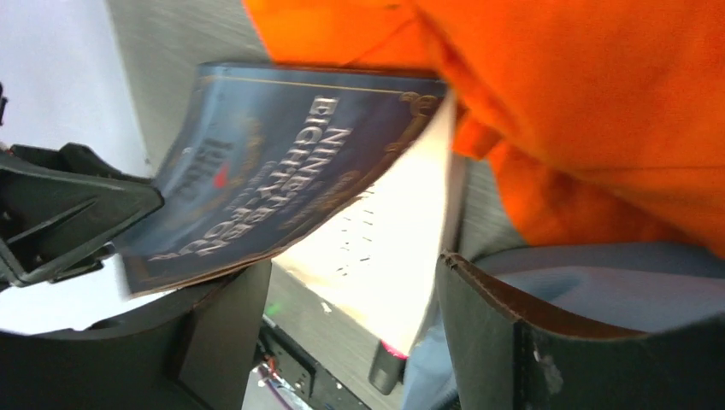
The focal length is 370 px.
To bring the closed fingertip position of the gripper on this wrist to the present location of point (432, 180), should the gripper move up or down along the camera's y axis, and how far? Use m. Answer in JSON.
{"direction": "up", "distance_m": 0.033}

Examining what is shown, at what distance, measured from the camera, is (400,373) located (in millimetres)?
287

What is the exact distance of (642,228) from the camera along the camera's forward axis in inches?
5.58

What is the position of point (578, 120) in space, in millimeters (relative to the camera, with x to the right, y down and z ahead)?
(64, -26, 106)

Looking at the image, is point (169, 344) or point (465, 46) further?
point (465, 46)

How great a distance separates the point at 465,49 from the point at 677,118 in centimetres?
5.9

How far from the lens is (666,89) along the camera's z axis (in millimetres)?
96

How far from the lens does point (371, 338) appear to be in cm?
31.1

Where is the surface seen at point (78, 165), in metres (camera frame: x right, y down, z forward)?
(-0.213, -0.034, 0.278)

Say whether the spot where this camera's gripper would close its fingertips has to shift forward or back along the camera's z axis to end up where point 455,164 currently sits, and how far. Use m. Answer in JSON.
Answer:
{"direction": "forward", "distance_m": 0.030}

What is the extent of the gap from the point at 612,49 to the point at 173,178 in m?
0.231

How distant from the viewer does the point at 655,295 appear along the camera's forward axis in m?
0.115

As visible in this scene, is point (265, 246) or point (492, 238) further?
point (492, 238)

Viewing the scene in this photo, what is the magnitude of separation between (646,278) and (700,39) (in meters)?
0.072

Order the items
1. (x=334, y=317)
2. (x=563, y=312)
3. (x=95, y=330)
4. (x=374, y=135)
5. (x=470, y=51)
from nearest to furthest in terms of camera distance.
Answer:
(x=95, y=330) → (x=563, y=312) → (x=470, y=51) → (x=374, y=135) → (x=334, y=317)

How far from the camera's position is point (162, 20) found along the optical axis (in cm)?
30.9

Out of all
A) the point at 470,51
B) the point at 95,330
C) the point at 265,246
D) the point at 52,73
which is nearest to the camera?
the point at 95,330

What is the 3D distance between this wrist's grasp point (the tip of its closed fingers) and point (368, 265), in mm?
90

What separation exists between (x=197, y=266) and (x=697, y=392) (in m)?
0.148

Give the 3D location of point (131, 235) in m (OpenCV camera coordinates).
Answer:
(-0.137, 0.015, 0.221)

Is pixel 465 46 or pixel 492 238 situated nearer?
pixel 465 46

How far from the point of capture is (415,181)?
0.194m

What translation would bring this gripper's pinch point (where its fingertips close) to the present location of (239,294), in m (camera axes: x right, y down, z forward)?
(-0.033, 0.008, -0.038)

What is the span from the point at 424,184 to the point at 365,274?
7.9 cm

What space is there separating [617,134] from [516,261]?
0.083 m

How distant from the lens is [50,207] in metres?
0.206

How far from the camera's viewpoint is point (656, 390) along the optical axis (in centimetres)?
4.4
